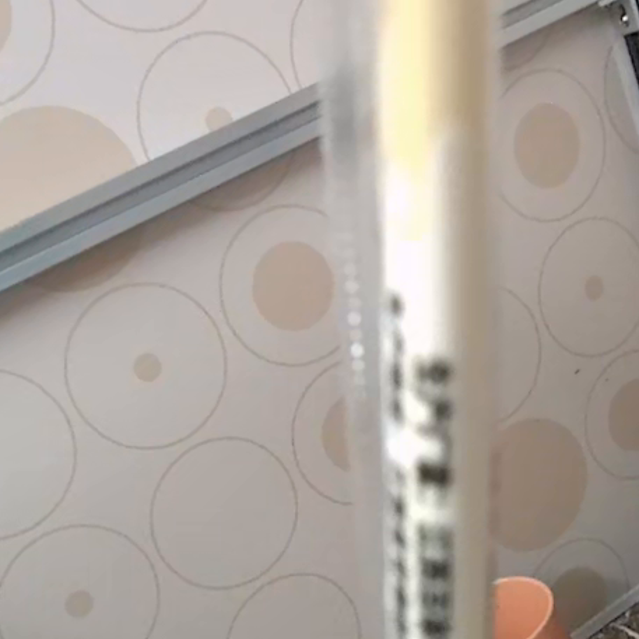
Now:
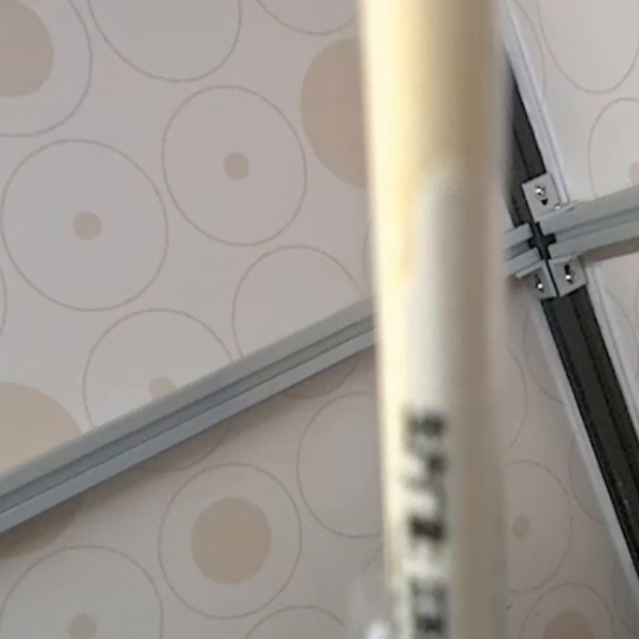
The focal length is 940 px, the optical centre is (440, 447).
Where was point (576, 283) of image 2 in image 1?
out of view
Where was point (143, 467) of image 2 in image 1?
[201, 204]
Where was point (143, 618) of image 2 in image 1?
[206, 360]
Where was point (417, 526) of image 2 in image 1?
moved
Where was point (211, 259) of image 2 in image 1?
out of view
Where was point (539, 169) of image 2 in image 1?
out of view
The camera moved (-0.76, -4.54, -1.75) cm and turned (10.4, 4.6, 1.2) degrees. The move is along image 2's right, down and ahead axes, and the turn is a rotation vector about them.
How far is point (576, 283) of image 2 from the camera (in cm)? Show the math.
Match in image 1: out of view, so can't triangulate
Estimated depth ≈ 76.9 cm
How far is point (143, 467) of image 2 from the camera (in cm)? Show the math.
Match in image 1: (201, 204)
Lens distortion: small, but non-square pixels can throw off triangulation
Estimated depth ≈ 64.3 cm
